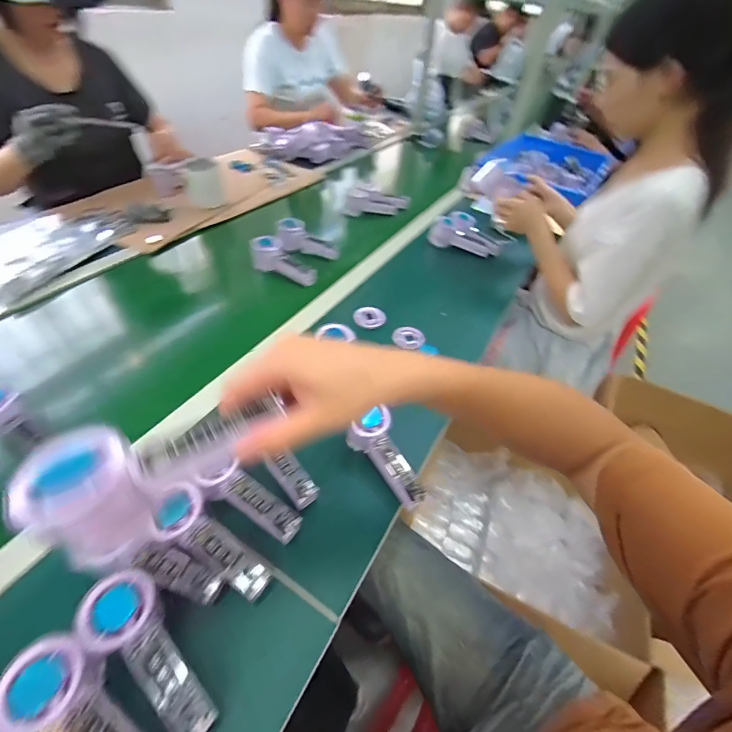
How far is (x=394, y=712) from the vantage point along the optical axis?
797 millimetres

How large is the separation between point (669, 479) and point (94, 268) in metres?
0.994

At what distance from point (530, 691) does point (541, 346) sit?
2.208 feet

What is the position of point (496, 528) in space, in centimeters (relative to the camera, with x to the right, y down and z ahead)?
(36.7, 45.8, 98.0)

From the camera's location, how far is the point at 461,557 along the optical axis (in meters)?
0.975

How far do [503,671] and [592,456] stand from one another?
35.2cm

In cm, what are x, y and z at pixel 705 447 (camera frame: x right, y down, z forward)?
(127.1, 30.6, 130.5)

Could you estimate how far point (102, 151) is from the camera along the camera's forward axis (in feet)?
3.398

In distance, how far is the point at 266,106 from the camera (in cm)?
156.4

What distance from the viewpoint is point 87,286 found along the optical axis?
2101 mm

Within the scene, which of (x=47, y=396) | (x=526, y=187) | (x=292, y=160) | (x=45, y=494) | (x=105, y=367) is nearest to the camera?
(x=45, y=494)

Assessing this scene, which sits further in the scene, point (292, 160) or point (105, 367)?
point (105, 367)

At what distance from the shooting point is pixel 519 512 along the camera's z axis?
3.272 feet

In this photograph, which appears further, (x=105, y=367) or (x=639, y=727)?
(x=105, y=367)

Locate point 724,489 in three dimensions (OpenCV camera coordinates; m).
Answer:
(1.402, 0.482, 1.361)

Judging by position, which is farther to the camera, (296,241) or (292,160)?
(292,160)

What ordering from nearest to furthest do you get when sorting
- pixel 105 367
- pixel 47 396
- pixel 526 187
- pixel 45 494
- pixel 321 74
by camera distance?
pixel 45 494, pixel 526 187, pixel 321 74, pixel 47 396, pixel 105 367

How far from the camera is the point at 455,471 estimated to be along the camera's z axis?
111.5 cm

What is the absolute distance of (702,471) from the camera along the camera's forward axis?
53.98 inches

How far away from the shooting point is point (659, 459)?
298 millimetres

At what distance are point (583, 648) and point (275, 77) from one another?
6.946 feet

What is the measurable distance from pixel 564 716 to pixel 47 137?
1.335 meters

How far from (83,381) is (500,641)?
259.1 cm
